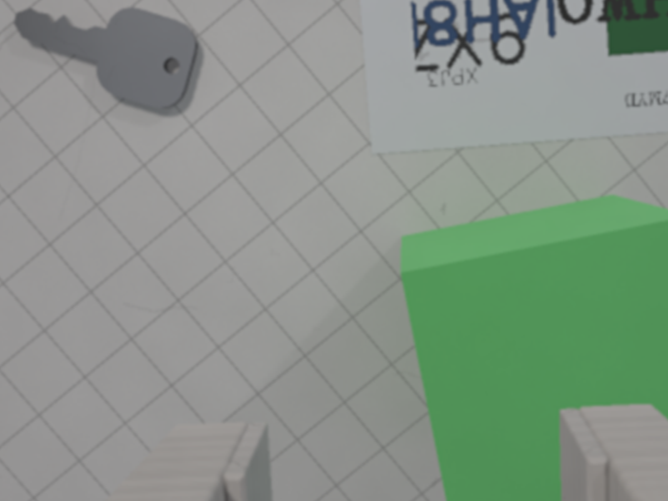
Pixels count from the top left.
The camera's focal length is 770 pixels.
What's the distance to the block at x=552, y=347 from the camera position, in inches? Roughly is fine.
6 in

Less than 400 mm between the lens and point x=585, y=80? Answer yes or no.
Yes

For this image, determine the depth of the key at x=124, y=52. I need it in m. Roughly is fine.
0.19 m

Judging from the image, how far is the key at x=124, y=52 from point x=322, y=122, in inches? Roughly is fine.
2 in

